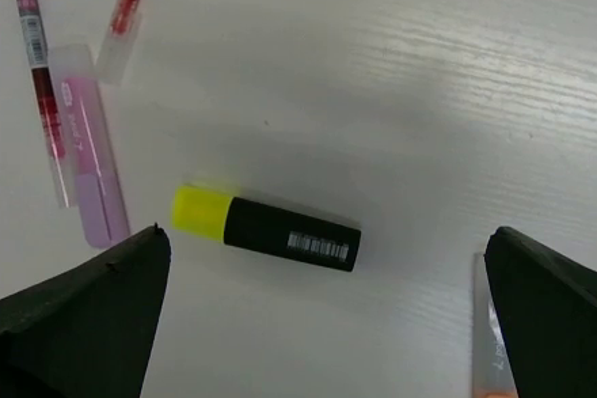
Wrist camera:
How far apart sideways are the gripper tips and the orange highlighter at pixel 494,391, and in what direction in m? Roughly is fine. Just the number. Count left as positive.
Answer: -0.09
What is the depth gap between the gripper fingertips and the orange highlighter at pixel 494,391, along the approach direction only in m? Roughly is fine. Just the number.
Answer: 0.01
